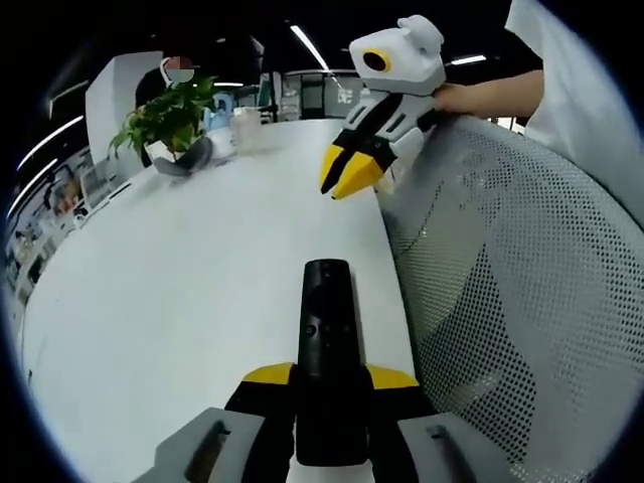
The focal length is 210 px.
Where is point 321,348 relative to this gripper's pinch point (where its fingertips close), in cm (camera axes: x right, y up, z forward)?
(-0.5, 0.1, -1.3)

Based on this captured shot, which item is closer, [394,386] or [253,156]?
[394,386]

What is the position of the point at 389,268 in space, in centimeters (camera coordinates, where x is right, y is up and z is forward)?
(5.2, -0.8, 19.7)

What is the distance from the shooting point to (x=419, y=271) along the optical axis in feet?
0.624

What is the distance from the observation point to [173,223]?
26.4 centimetres

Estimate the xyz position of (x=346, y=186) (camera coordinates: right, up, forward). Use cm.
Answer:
(1.0, 6.1, 17.1)

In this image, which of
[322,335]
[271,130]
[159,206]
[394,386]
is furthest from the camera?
[271,130]

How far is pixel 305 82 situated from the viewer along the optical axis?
169.52 inches

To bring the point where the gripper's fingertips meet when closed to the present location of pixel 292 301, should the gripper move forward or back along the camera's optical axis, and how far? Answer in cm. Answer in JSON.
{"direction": "forward", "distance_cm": 4.4}

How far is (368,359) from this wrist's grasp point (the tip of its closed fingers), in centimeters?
3.2

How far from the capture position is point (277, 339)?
0.143 m

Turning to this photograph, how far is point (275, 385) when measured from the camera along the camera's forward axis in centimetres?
7.9

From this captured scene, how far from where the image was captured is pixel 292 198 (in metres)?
0.302

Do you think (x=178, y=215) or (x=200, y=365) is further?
(x=178, y=215)

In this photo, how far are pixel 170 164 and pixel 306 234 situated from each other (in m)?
0.430

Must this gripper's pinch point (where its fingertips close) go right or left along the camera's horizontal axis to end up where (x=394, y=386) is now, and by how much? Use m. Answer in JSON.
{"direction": "right", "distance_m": 0.029}

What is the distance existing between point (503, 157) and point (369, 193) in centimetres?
21.9

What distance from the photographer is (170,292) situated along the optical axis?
168mm

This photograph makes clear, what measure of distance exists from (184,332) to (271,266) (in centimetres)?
10.4

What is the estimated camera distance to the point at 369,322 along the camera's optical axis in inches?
6.09

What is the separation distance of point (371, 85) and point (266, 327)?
0.807 ft

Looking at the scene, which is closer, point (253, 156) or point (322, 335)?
point (322, 335)

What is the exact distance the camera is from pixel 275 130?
0.909 metres

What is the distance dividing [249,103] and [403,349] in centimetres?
634.2

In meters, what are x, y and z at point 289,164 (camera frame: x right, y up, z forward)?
(-0.099, 0.209, 0.428)

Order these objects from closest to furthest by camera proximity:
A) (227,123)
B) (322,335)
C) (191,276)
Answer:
(322,335) < (191,276) < (227,123)

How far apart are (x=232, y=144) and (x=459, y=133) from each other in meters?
0.584
